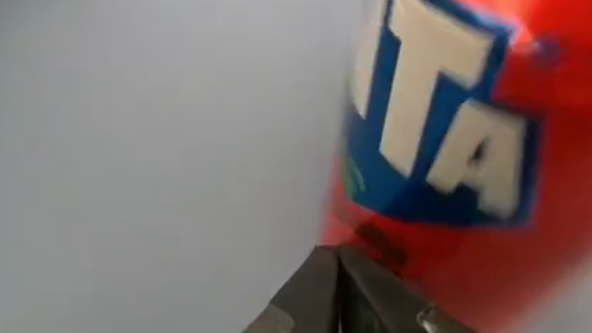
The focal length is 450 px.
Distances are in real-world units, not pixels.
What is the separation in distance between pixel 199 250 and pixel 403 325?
8.8 centimetres

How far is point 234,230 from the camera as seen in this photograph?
0.147 m

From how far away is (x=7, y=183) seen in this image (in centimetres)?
14.9

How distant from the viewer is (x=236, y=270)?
138 millimetres

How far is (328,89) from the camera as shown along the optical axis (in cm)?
19.5

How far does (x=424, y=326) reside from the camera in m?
0.065

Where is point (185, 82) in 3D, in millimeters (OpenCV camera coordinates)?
(-45, -34, 188)

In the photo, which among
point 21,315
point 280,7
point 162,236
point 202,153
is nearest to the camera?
point 21,315

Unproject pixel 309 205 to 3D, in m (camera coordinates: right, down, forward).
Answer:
(0.005, 0.014, 0.156)

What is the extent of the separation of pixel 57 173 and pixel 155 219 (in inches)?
1.54

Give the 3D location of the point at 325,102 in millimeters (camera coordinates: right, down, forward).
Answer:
(12, -26, 190)

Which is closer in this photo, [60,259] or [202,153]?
[60,259]

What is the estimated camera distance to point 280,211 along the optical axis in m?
0.154

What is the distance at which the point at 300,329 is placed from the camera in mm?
65

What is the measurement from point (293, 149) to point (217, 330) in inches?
2.87

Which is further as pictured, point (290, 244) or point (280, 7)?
point (280, 7)

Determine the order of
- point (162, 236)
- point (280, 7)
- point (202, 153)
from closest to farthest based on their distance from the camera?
point (162, 236) → point (202, 153) → point (280, 7)

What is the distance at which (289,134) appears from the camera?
0.176 metres

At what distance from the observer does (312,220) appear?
152 mm

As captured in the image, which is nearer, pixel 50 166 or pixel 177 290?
pixel 177 290

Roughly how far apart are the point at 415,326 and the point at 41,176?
137mm

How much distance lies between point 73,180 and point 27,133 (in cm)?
2.9
